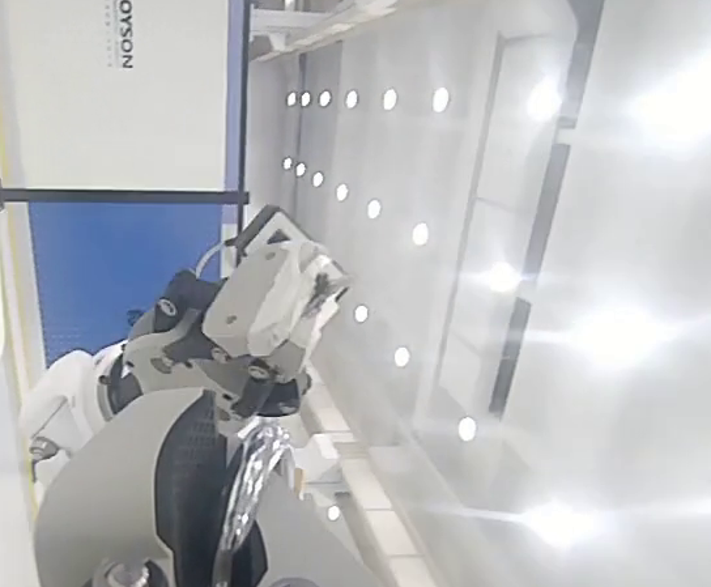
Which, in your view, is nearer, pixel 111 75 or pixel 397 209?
pixel 111 75

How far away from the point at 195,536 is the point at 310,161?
815.9cm

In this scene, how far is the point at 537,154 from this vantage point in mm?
5434

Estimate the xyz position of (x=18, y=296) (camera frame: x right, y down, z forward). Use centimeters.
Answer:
(-167.7, -2.6, 299.2)

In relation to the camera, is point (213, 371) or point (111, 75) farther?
point (111, 75)

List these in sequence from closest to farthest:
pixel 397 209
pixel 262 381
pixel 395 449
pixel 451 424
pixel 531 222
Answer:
pixel 262 381 < pixel 531 222 < pixel 451 424 < pixel 395 449 < pixel 397 209

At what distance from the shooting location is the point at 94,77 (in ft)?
9.10

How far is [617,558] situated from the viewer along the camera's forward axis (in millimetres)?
4237

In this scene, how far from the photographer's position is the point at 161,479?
0.317ft

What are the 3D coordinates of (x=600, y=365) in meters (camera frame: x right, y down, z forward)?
(1.660, 0.506, 4.612)

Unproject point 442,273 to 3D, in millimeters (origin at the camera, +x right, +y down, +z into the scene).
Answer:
(818, -163, 6486)

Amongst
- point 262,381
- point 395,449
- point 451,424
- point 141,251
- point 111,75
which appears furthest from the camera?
point 395,449

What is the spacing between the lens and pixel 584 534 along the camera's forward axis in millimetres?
4498

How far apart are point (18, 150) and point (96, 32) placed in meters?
0.61

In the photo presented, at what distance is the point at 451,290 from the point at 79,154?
4.14 meters

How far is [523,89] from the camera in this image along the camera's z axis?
560.7 centimetres

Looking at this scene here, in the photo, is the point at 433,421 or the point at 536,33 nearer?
the point at 536,33

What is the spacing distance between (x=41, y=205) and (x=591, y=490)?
12.995 ft

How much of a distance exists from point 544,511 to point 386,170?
414.6 centimetres

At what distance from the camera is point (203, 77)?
287.8 centimetres

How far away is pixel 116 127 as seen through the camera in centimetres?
285.2

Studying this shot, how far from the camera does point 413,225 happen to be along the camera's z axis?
7.04 metres

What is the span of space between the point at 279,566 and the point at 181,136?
9.939 feet
